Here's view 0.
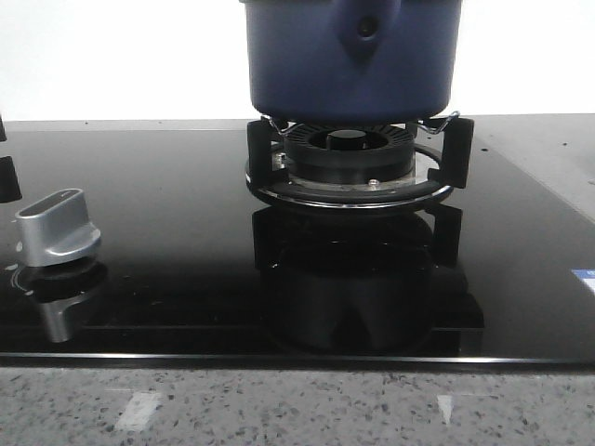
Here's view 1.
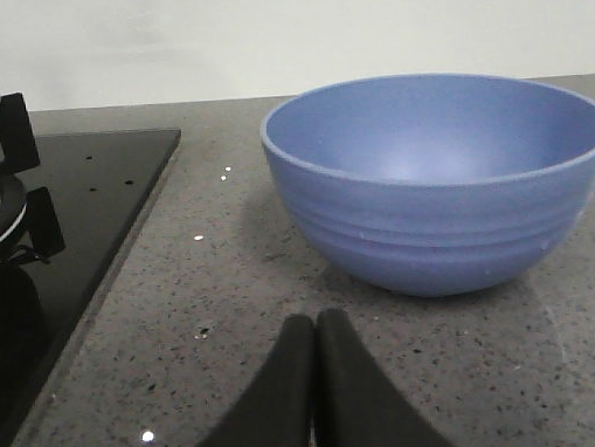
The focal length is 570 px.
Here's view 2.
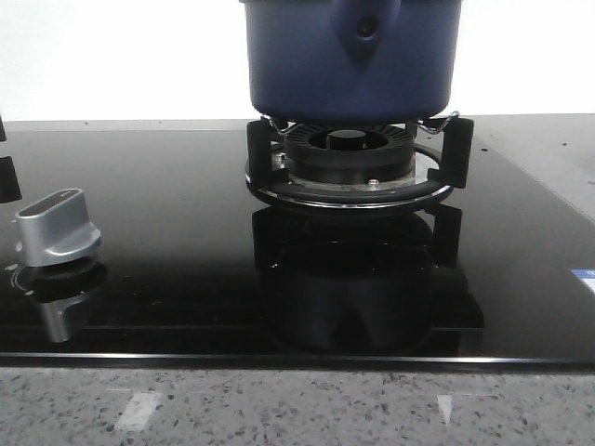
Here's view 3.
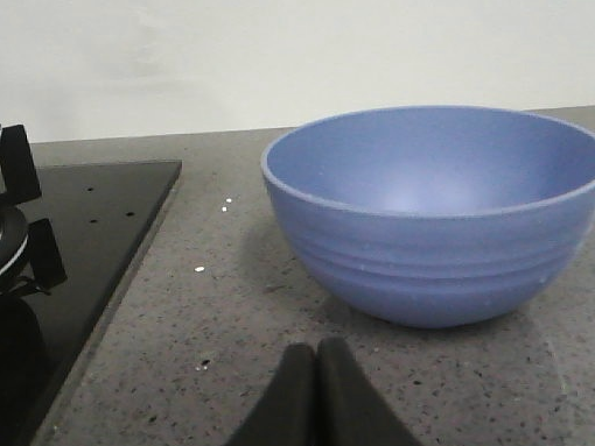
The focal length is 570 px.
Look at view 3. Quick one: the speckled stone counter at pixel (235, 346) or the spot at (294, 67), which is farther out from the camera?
The farther one is the spot at (294, 67).
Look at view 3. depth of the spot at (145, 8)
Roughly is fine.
It's roughly 540 mm from the lens.
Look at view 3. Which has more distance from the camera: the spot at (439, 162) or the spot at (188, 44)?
The spot at (188, 44).
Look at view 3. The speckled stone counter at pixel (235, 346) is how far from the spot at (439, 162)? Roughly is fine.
The distance is about 156 mm.
